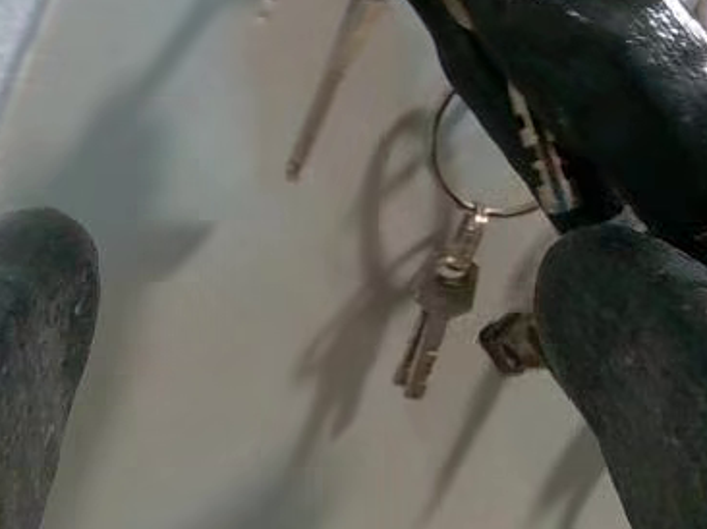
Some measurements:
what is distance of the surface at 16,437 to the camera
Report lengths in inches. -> 2.7 inches
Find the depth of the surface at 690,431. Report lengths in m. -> 0.074 meters
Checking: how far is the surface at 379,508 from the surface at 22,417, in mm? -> 188 millimeters
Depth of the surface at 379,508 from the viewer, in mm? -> 245 millimeters
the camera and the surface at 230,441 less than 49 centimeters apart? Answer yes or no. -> yes
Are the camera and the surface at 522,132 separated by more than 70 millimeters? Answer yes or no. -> yes
